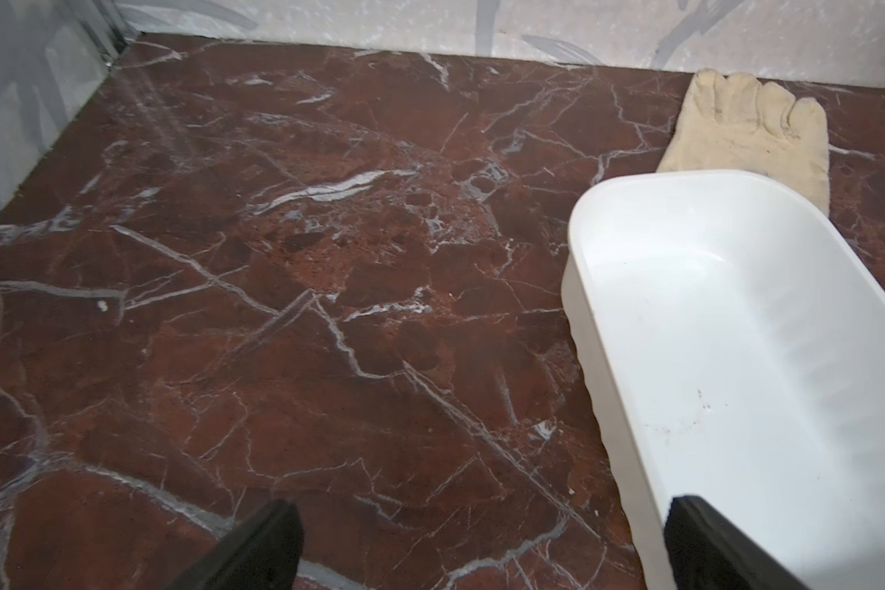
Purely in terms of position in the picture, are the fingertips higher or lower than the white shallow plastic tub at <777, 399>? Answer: lower
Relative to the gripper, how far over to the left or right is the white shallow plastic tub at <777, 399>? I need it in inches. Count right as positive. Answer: +7.2
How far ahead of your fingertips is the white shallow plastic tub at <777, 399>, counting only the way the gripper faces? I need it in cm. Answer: 12.3
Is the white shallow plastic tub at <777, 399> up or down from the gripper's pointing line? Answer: down
